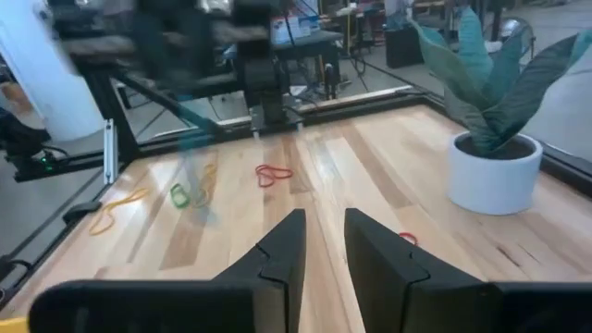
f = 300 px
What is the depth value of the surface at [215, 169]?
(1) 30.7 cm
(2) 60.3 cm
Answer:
(2) 60.3 cm
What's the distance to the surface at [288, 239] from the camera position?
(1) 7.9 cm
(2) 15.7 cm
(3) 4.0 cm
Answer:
(1) 7.9 cm
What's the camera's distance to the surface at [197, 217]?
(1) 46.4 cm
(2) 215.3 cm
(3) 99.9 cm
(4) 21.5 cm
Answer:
(1) 46.4 cm
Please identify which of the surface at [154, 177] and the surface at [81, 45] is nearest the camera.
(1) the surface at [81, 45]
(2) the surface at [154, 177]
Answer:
(1) the surface at [81, 45]
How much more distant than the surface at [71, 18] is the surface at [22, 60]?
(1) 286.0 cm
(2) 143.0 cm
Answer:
(1) 286.0 cm
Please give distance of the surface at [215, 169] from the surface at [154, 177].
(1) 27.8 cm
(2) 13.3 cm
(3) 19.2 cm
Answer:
(2) 13.3 cm
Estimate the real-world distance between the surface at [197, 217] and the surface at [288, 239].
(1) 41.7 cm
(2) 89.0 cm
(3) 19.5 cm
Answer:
(1) 41.7 cm
